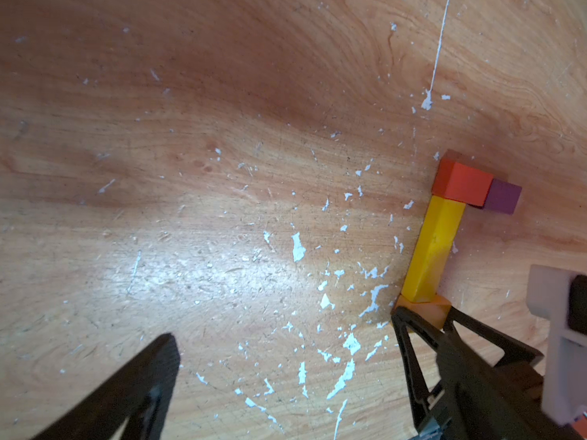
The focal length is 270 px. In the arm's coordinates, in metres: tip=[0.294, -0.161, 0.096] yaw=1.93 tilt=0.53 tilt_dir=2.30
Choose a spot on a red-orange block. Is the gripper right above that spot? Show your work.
Red-orange block: at (461, 183)
Going straight down, the gripper lands at: (243, 252)
Offset right in the picture ≈ 0.180 m
Offset up in the picture ≈ 0.022 m
Picture right, in the arm's axes = (cos(yaw), sin(yaw)) = (cos(1.93), sin(1.93)) = (-0.352, 0.936)
Picture up, in the arm's axes = (-sin(yaw), cos(yaw)) = (-0.936, -0.352)
Move = offset right × picture right + offset up × picture up = 0.180 × (-0.352, 0.936) + 0.022 × (-0.936, -0.352) = (-0.084, 0.161) m
Goal = tip + move = (0.294, -0.161) + (-0.084, 0.161) = (0.210, 0.000) m
Length of the move = √((-0.084)² + 0.161²) = 0.182 m
Lined up (within 0.02 m)? 0.182 ≥ 0.02, so no
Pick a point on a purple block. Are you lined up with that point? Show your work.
Purple block: at (503, 195)
Going straight down, the gripper lands at: (243, 252)
Offset right in the picture ≈ 0.249 m
Offset up in the picture ≈ 0.004 m
Picture right, in the arm's axes = (cos(yaw), sin(yaw)) = (cos(1.93), sin(1.93)) = (-0.352, 0.936)
Picture up, in the arm's axes = (-sin(yaw), cos(yaw)) = (-0.936, -0.352)
Move = offset right × picture right + offset up × picture up = 0.249 × (-0.352, 0.936) + 0.004 × (-0.936, -0.352) = (-0.091, 0.232) m
Goal = tip + move = (0.294, -0.161) + (-0.091, 0.232) = (0.203, 0.071) m
Length of the move = √((-0.091)² + 0.232²) = 0.249 m
Lined up (within 0.02 m)? 0.249 ≥ 0.02, so no
